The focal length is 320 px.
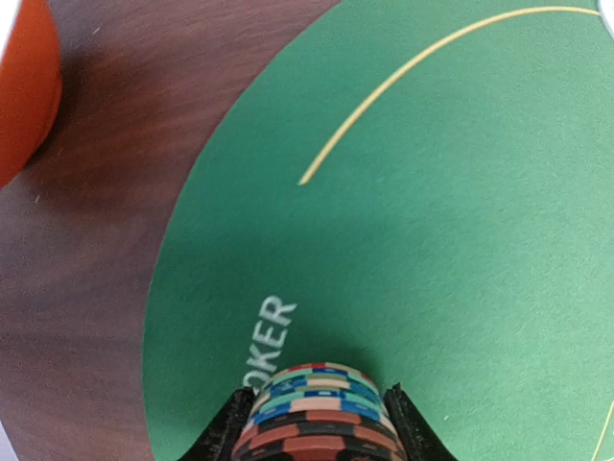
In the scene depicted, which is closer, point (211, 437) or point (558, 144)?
point (211, 437)

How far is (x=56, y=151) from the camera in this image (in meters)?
0.112

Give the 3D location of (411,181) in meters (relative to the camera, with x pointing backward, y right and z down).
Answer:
(-0.099, 0.030, -0.019)

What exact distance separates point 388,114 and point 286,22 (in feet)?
0.175

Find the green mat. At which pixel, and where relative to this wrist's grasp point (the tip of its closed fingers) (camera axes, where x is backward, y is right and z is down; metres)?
(432,241), offset (-0.005, 0.036, -0.052)

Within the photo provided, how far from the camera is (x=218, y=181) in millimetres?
104

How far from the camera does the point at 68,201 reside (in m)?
0.112

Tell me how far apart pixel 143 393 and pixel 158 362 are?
0.064 ft

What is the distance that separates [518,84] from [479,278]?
73 mm

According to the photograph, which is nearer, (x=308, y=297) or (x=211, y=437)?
(x=211, y=437)

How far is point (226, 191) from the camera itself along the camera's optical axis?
0.104 m

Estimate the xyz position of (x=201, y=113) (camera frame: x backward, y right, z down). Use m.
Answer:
(-0.105, -0.041, -0.045)

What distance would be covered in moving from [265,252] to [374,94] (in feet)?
0.208

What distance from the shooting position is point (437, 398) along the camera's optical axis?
0.100m

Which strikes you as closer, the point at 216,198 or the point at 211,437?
the point at 211,437

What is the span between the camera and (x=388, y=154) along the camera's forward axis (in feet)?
0.325

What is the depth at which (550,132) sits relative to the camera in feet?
0.305

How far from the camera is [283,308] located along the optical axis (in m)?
0.104
